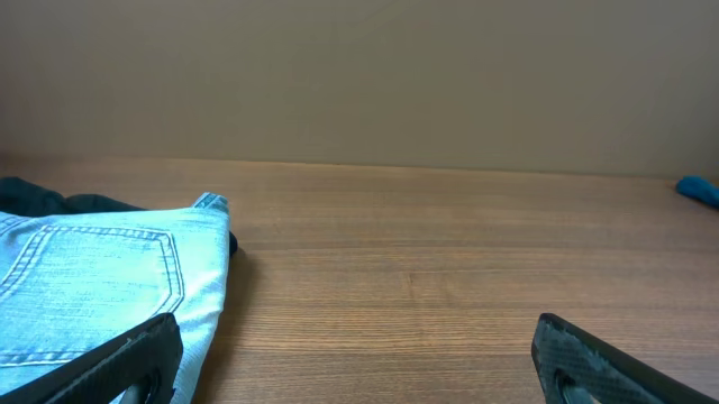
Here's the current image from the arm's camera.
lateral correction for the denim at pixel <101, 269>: left
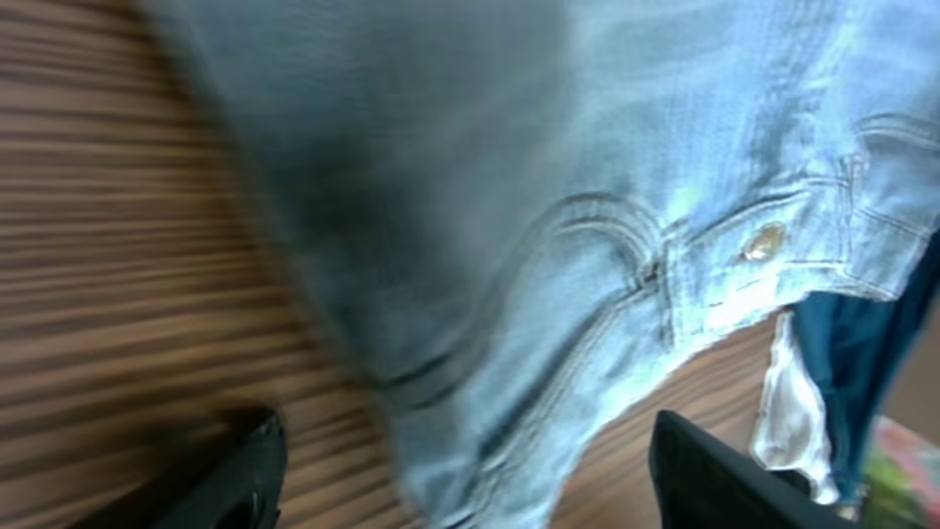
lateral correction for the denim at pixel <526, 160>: right
